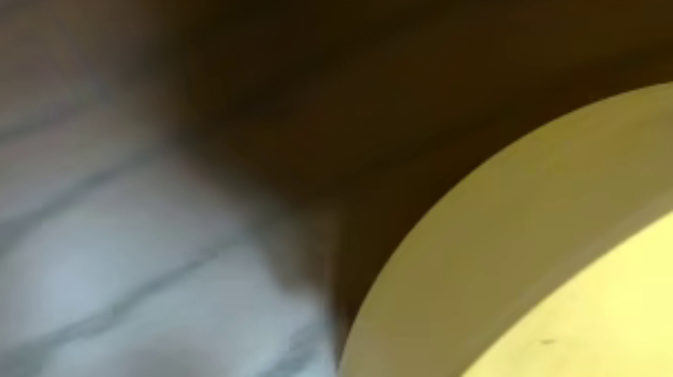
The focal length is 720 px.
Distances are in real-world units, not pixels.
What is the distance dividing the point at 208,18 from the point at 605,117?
2.20 inches

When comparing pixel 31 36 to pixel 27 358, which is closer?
pixel 31 36

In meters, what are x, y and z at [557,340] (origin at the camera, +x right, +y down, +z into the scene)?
(0.034, 0.024, 0.111)

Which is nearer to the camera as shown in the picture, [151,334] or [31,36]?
[31,36]

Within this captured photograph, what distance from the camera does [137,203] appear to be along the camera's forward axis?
0.338 feet

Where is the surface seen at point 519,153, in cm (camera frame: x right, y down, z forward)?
(2.6, -0.5, 10.2)

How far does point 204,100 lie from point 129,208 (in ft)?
0.07

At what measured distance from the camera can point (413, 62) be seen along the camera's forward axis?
0.319 ft

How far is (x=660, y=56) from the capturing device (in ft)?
0.32

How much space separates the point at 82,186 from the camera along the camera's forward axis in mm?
101

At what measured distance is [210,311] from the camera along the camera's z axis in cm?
11.1

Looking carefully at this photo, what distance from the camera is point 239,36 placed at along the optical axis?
0.310 feet

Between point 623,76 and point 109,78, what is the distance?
2.74 inches

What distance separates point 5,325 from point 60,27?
0.05 metres

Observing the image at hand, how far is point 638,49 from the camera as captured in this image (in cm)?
9.8

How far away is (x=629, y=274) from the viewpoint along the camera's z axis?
107 millimetres

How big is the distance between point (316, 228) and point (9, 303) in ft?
0.16

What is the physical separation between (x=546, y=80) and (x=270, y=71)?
3.8cm

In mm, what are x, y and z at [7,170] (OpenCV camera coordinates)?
(-46, -2, 100)

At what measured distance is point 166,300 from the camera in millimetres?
110
